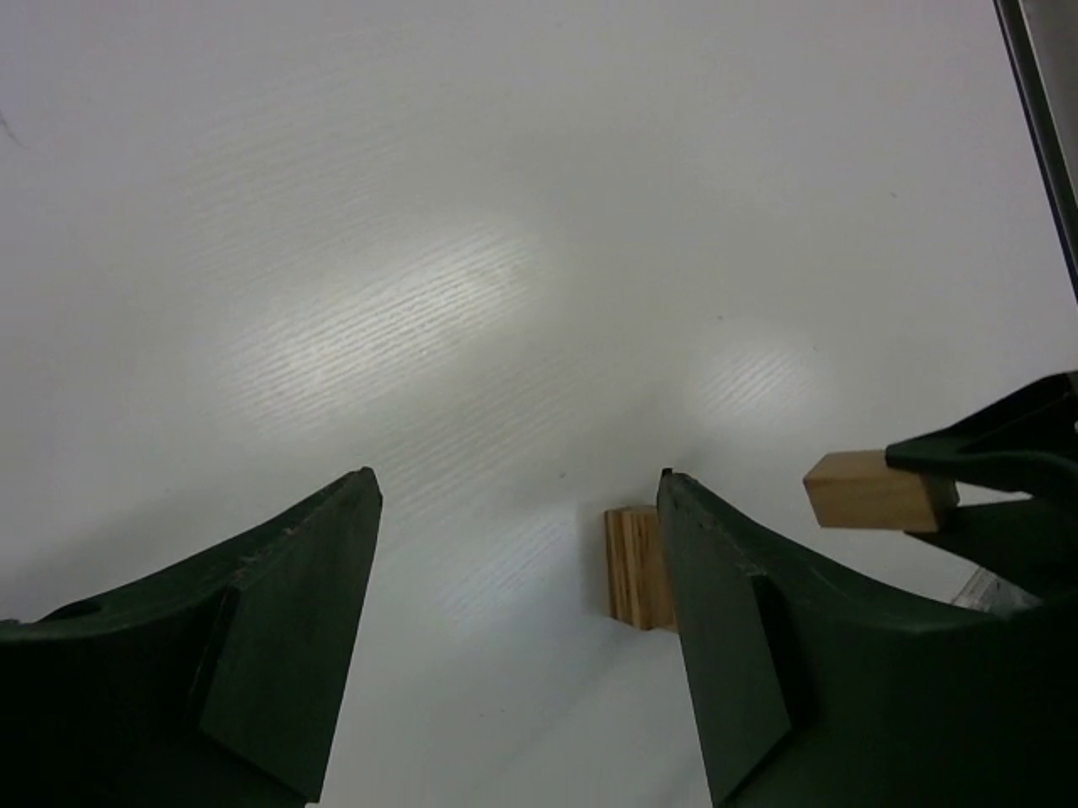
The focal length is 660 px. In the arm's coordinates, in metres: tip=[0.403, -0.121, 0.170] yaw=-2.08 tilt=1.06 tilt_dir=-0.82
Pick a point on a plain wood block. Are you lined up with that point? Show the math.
Plain wood block: pixel (854, 492)
Where the gripper would land, going straight down: (352, 482)
Offset right in the picture ≈ 0.219 m
Offset up in the picture ≈ -0.007 m
Picture right, in the arm's axes = (cos(yaw), sin(yaw)) = (cos(-2.08), sin(-2.08)) = (-0.487, -0.873)
Picture up, in the arm's axes = (-sin(yaw), cos(yaw)) = (0.873, -0.487)
Move = offset right × picture right + offset up × picture up = 0.219 × (-0.487, -0.873) + (-0.007) × (0.873, -0.487) = (-0.113, -0.188) m
Target = tip + move = (0.403, -0.121) + (-0.113, -0.188) = (0.290, -0.309) m
Distance to move = √((-0.113)² + (-0.188)²) = 0.219 m
Lined up (within 0.02 m)? 0.219 ≥ 0.02, so no
